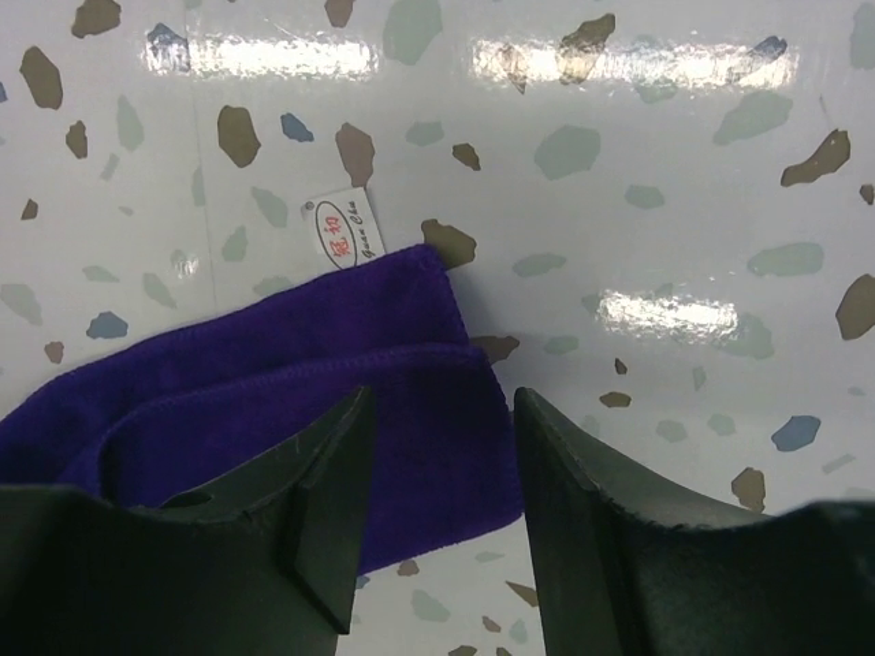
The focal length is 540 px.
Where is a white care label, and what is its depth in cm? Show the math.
Location: (342, 224)
Edge pixels: (331, 194), (355, 265)
Size in pixels = sqrt((355 - 331)**2 + (265 - 194)**2) = 75 px
Real size ~ 2.5 cm
Distance from the camera = focal length * real size / size in pixels = 540 * 2.5 / 75 = 18.0 cm
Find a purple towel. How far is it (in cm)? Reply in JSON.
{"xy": [138, 427], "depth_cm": 21.1}
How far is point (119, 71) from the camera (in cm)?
17.4
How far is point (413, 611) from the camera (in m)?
0.236
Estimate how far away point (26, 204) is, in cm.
19.7
